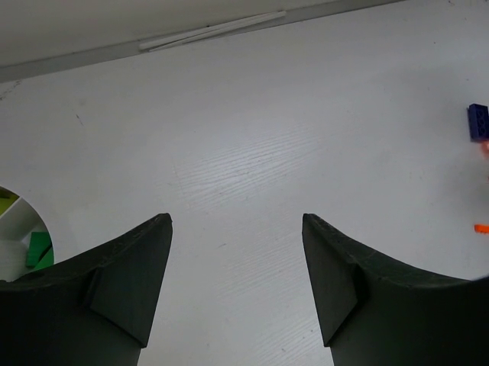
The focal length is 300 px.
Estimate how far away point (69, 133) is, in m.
0.350
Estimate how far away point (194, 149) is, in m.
0.385
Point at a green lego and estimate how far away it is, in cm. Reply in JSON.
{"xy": [38, 248], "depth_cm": 27.9}
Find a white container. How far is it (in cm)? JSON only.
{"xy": [30, 217], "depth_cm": 27.1}
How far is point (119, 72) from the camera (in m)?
0.381
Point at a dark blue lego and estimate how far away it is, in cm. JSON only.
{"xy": [477, 122], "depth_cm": 51.0}
